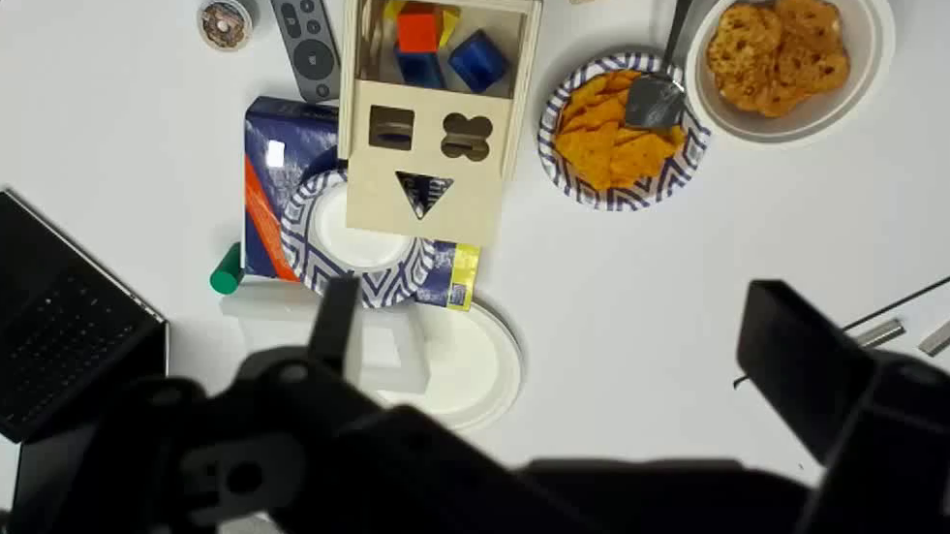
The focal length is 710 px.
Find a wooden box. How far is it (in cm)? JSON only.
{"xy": [402, 136], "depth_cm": 57.6}
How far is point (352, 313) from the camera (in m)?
0.14
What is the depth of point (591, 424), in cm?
86.1
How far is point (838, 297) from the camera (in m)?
0.73
